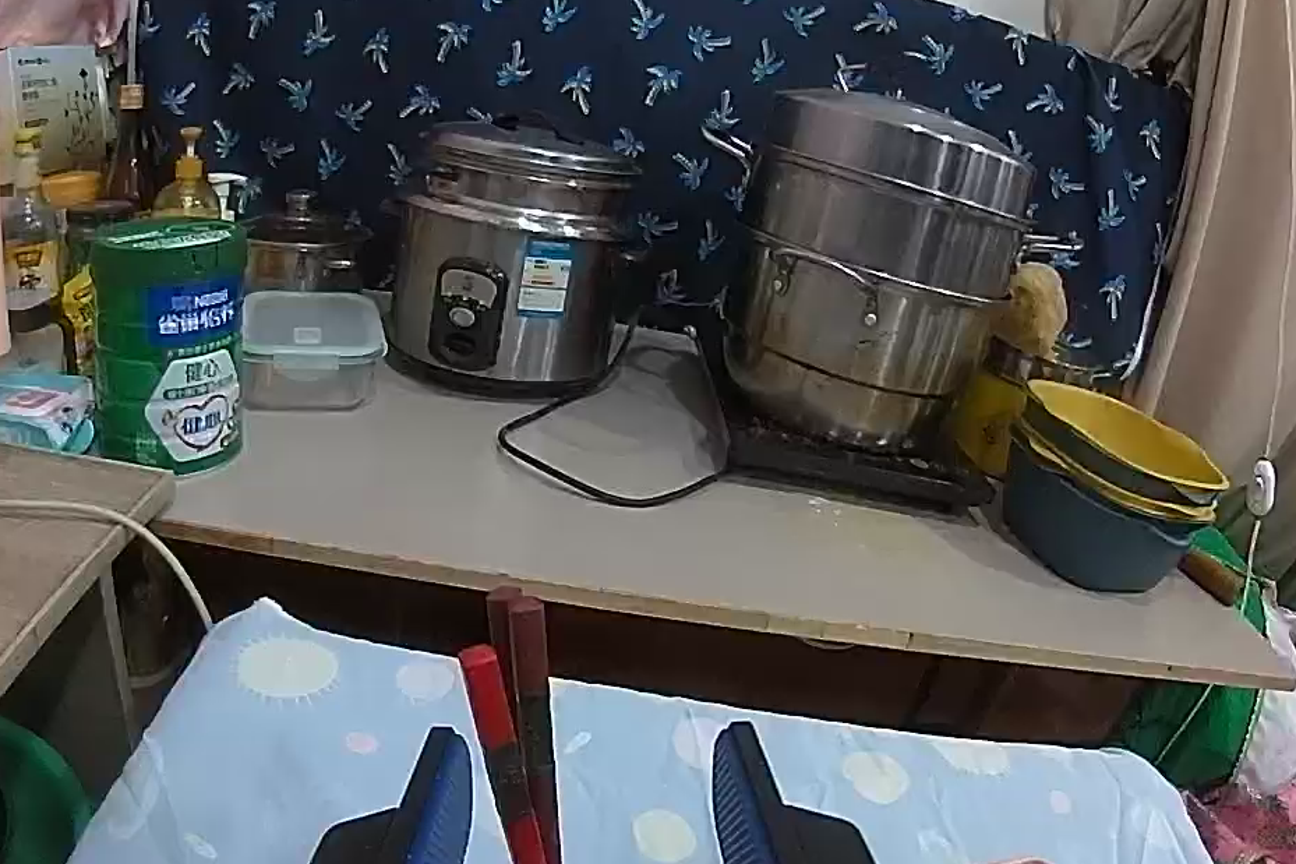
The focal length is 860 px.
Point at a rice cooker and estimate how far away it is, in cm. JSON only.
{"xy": [511, 260], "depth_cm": 78.8}
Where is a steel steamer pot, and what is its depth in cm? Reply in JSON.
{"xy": [873, 274], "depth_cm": 70.1}
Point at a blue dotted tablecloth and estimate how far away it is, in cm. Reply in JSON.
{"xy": [253, 846], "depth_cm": 36.4}
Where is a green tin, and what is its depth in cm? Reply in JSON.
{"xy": [169, 344], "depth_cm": 56.9}
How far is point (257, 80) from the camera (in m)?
0.97
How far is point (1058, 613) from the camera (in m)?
0.68
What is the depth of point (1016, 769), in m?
0.53
